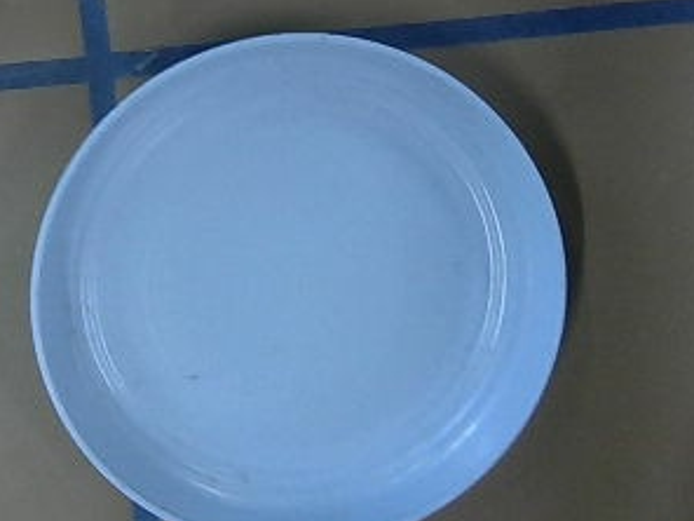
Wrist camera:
Is the distance from the camera to the surface at <678, 468> greater than the distance to the surface at <463, 99>?
yes
Estimate the true distance between the surface at <275, 357> and the surface at <80, 332>. (Unit: centimeters)
7.8 cm
Quick one: depth of the surface at <275, 357> in centimeters?
43.8 cm
What's the z-distance of the surface at <392, 252> from the camera in centimeters?
43.2 cm
From where this photo was taken, how far away is the surface at <245, 454> in centimeters?
44.5 cm
